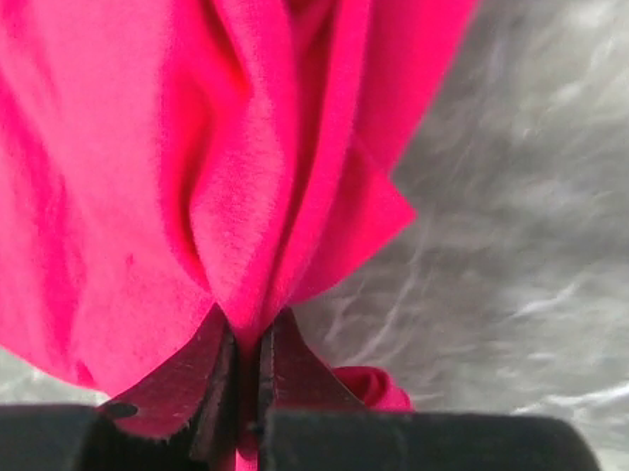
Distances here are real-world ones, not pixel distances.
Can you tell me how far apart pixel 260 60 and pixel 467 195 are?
79 mm

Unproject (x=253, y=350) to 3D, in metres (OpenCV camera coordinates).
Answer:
(-0.012, 0.022, 0.107)

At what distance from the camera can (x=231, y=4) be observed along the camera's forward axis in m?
0.133

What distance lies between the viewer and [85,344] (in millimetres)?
204

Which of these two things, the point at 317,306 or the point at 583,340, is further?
the point at 317,306

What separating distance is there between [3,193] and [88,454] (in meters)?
0.213

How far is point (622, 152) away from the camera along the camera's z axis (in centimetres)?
15.4

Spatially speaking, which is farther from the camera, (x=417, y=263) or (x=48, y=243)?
(x=48, y=243)

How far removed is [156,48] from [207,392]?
10.0cm

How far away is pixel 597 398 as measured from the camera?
0.585 feet

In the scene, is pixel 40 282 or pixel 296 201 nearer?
pixel 296 201

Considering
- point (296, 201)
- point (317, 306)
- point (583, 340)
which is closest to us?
point (296, 201)

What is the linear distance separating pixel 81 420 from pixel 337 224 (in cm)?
11.6

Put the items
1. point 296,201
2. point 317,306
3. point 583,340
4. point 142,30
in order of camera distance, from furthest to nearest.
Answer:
point 317,306 → point 583,340 → point 142,30 → point 296,201

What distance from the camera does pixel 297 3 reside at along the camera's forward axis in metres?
0.138

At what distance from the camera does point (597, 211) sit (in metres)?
0.161

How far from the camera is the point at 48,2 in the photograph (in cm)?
18.0

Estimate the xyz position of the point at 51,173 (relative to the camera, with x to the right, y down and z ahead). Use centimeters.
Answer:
(-9.9, -2.3, 20.2)

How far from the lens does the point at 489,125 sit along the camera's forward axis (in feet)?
0.538

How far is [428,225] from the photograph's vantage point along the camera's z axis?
7.12 inches

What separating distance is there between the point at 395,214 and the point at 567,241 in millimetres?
53

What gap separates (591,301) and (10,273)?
211 mm

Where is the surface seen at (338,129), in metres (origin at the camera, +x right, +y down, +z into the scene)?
(0.005, -0.025, 0.132)
